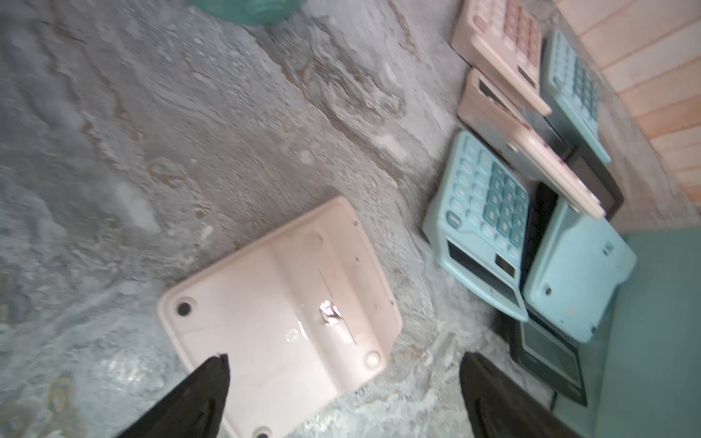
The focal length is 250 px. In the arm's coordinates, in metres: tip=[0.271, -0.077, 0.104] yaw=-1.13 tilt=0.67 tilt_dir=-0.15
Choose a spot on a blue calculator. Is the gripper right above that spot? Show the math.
Blue calculator: at (475, 218)
Spot straight below the gripper: (299, 313)
Offset right in the picture: about 0.160 m
Offset up in the picture: about 0.064 m
Picture right, in the arm's axes = (cos(yaw), sin(yaw)) = (cos(-1.13), sin(-1.13)) = (0.427, -0.904)
Picture up, in the arm's axes = (-sin(yaw), cos(yaw)) = (0.904, 0.427)
Move = offset right * picture right + offset up * picture up = 0.160 * (0.427, -0.904) + 0.064 * (0.904, 0.427) = (0.126, -0.117) m
Target = tip + move = (0.271, -0.077) + (0.126, -0.117) = (0.397, -0.194) m
Length of the move = sqrt(0.126^2 + (-0.117)^2) = 0.172 m
Lined up (within 0.02 m)? 0.172 >= 0.02, so no
